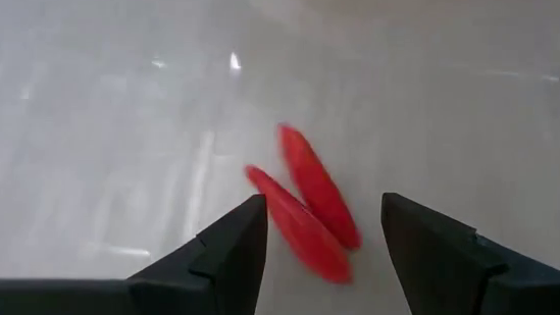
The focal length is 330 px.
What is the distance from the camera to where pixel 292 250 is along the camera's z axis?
0.435 feet

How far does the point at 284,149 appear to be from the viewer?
0.142m

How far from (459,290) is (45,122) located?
168 millimetres

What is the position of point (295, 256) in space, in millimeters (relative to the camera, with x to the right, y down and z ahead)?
(6, 39, 132)

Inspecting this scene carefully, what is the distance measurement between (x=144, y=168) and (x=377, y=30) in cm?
12.6

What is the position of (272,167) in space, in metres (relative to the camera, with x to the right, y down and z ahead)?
(-0.003, 0.004, 0.142)

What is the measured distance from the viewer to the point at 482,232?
0.133 metres

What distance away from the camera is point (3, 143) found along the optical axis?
0.481 ft

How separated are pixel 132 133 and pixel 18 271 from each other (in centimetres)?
6.9

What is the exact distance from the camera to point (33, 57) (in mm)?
158

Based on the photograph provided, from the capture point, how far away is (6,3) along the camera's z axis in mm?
166

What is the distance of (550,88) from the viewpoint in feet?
0.490

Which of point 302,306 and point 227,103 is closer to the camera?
point 302,306

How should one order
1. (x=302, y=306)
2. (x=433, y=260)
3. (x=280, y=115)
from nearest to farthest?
(x=433, y=260), (x=302, y=306), (x=280, y=115)

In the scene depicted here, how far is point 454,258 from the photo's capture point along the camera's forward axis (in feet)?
0.209

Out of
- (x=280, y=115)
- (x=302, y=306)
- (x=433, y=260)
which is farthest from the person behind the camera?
(x=280, y=115)

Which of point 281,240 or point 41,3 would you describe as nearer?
point 281,240

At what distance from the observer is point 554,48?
15.5 cm

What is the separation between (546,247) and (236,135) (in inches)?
5.42

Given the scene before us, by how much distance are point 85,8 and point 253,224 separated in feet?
0.493

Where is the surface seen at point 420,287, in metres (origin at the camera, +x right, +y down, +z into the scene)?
(0.034, 0.032, 0.079)

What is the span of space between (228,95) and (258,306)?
90 millimetres

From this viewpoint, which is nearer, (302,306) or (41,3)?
(302,306)
